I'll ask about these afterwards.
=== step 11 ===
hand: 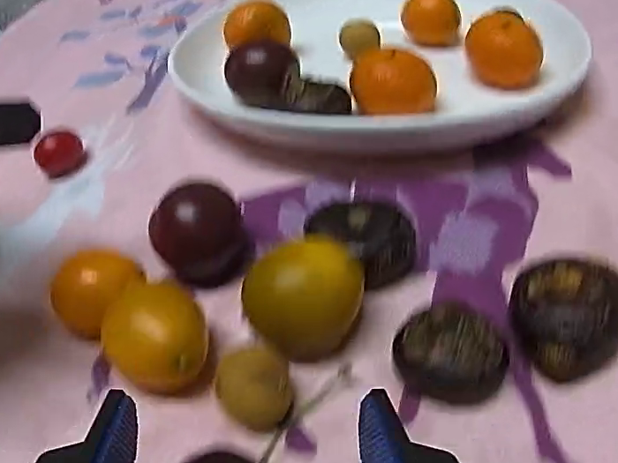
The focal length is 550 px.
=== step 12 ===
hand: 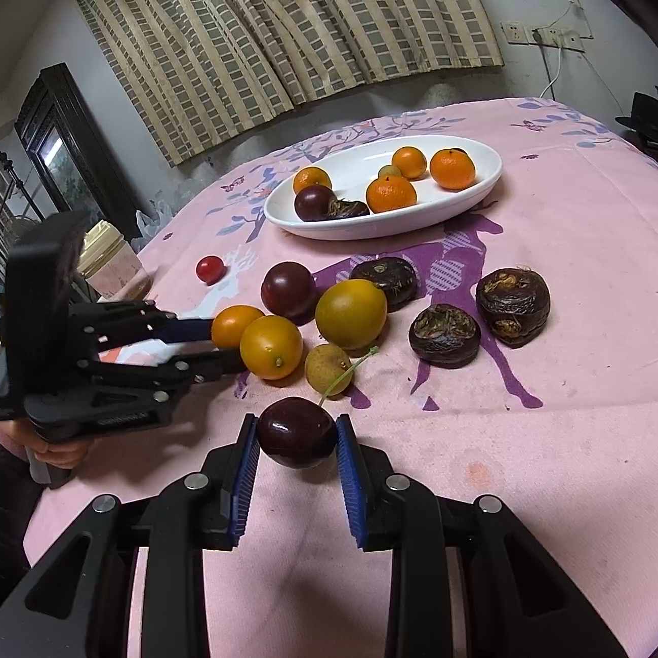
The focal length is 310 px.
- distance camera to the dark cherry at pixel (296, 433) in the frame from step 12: 0.108 m.
